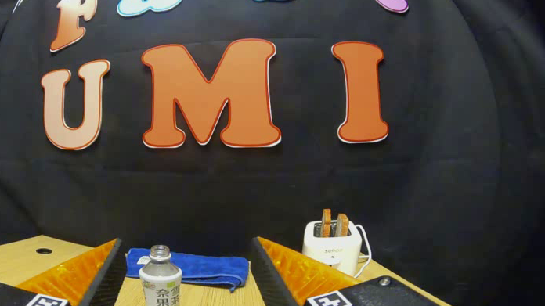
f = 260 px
the point at (39, 91) depth value:
54.0 centimeters
depth of the point at (202, 302):
47.1 centimeters
the point at (105, 194) z distance from camera:
61.4 centimeters
